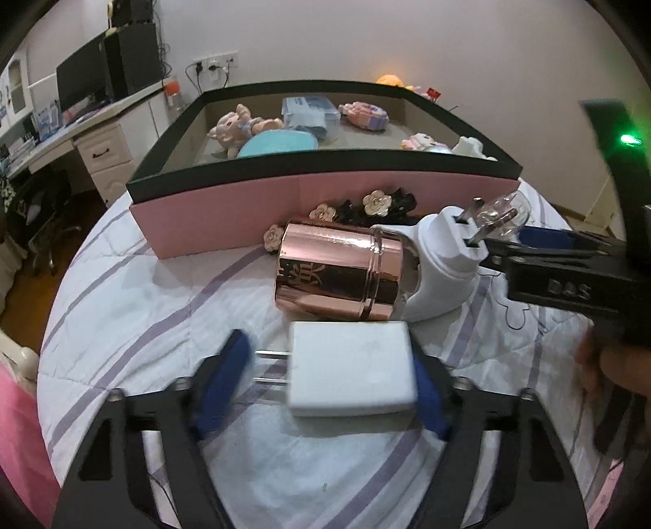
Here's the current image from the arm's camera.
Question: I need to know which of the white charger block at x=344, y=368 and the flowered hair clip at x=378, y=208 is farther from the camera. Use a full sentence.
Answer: Between the white charger block at x=344, y=368 and the flowered hair clip at x=378, y=208, the more distant from the lens is the flowered hair clip.

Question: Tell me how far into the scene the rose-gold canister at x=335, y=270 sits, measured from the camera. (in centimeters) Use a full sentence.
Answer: Seen from the camera, the rose-gold canister at x=335, y=270 lies at a depth of 10.0 cm.

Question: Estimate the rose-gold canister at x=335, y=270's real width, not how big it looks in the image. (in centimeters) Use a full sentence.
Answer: The true width of the rose-gold canister at x=335, y=270 is 5.1 cm.

